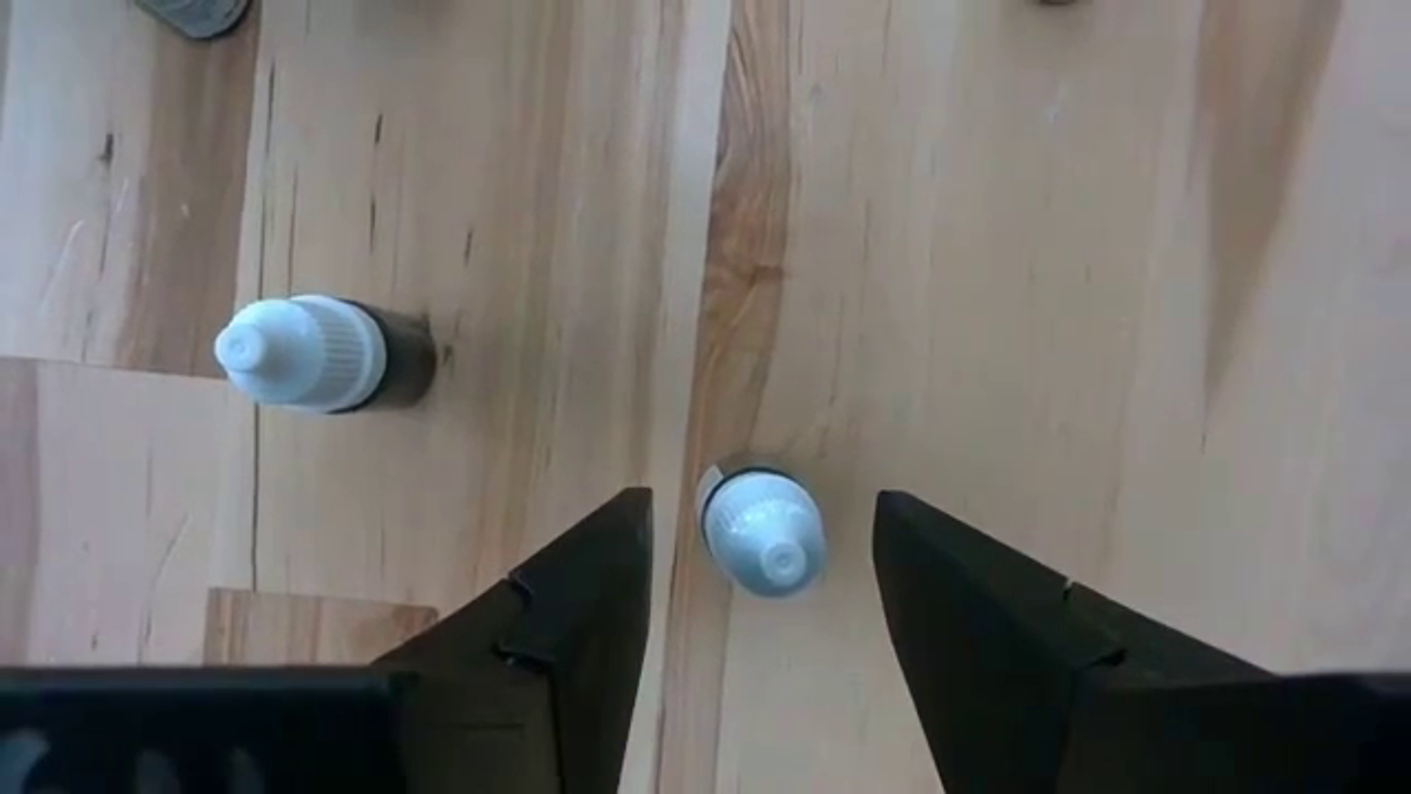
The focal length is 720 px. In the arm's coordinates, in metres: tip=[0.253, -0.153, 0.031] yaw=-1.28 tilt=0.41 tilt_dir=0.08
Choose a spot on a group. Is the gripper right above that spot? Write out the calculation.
Group: at (759, 530)
Spot straight below the gripper: (777, 528)
Offset right in the picture ≈ -0.005 m
Offset up in the picture ≈ 0.001 m
Picture right, in the arm's axes = (cos(yaw), sin(yaw)) = (cos(-1.28), sin(-1.28)) = (0.287, -0.958)
Picture up, in the arm's axes = (-sin(yaw), cos(yaw)) = (0.958, 0.287)
Move = offset right * picture right + offset up * picture up = -0.005 * (0.287, -0.958) + 0.001 * (0.958, 0.287) = (0.000, 0.005) m
New position = tip + move = (0.253, -0.153) + (0.000, 0.005) = (0.253, -0.148) m
Distance to move = sqrt(0.000^2 + 0.005^2) = 0.005 m
Lined up (within 0.02 m)? 0.005 < 0.02, so yes
